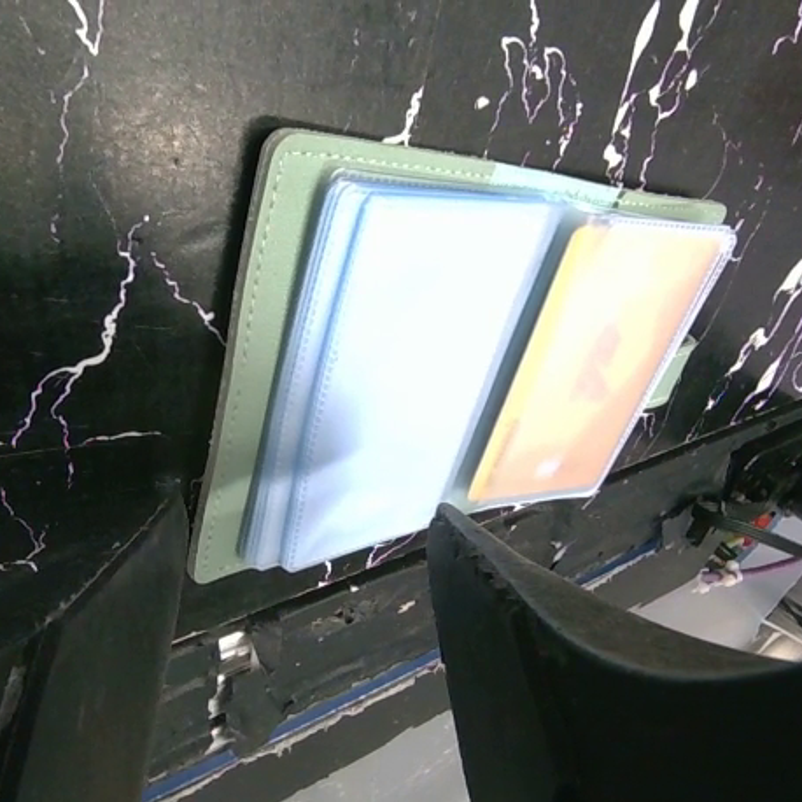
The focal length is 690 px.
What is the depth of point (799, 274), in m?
0.274
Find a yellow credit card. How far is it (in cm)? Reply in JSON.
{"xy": [633, 279], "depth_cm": 18.0}
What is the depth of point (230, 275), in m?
0.132
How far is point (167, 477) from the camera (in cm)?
15.2
